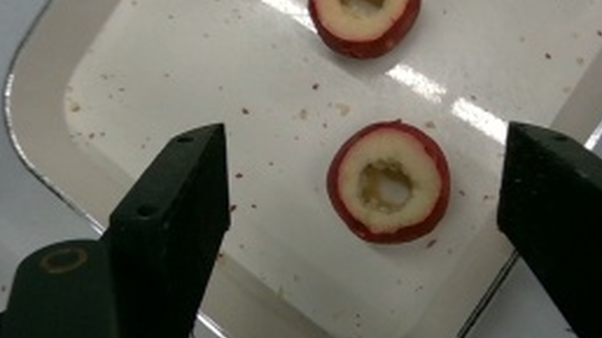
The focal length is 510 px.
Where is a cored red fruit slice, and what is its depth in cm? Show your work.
Position in the image: (388, 169)
Opposite edges: (348, 141), (434, 227)
Size in pixels = sqrt((434 - 348)^2 + (227 - 141)^2) = 122 px
Real size ≈ 2.9 cm
Distance from the camera = focal length * real size / size in pixels = 510 * 2.9 / 122 = 12.1 cm
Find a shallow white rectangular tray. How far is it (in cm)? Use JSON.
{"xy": [171, 47], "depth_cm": 16.2}
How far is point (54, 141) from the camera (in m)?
0.160
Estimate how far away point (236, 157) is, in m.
0.152
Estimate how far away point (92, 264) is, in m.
0.065
